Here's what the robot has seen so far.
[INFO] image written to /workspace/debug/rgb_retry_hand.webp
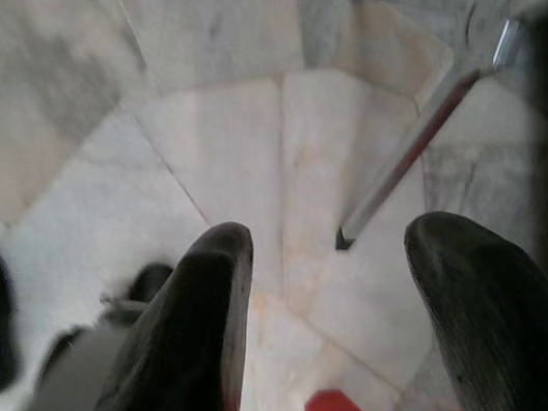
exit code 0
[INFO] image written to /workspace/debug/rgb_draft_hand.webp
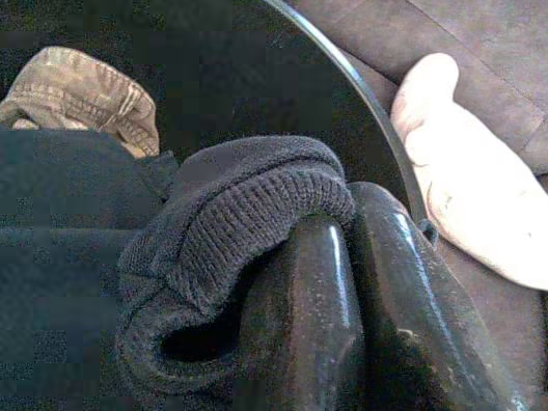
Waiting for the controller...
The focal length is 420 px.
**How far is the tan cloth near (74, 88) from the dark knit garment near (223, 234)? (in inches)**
Best guess: 9.1 in.

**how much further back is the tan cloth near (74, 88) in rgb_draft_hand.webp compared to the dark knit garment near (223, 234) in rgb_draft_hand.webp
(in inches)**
It's 7.3 in farther away.

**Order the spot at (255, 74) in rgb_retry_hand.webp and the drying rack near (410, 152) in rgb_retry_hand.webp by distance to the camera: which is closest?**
Pretty sure it's the drying rack near (410, 152) in rgb_retry_hand.webp.

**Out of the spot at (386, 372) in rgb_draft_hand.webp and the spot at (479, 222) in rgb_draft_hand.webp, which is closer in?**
I'd say the spot at (386, 372) in rgb_draft_hand.webp.

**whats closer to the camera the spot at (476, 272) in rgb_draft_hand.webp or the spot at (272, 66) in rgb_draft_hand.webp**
The closer one is the spot at (272, 66) in rgb_draft_hand.webp.

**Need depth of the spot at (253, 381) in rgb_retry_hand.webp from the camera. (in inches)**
25.3 in, roughly.

